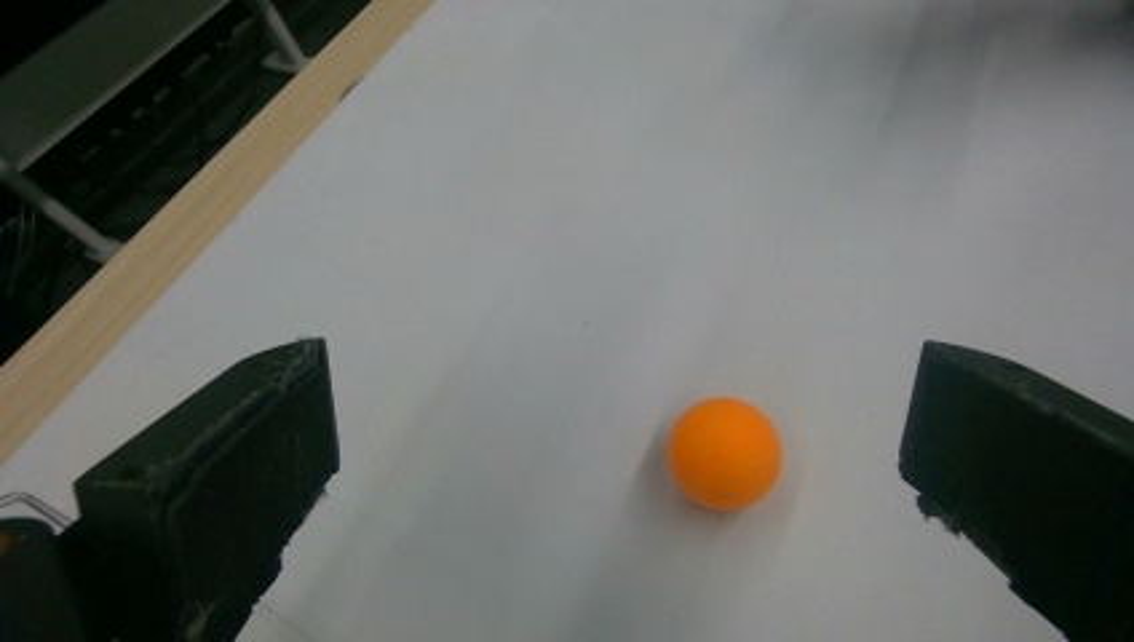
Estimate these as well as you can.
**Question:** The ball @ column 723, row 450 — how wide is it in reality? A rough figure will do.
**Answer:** Around 4cm across.

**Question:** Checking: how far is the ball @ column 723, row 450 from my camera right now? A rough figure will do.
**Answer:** Its depth is about 20cm.

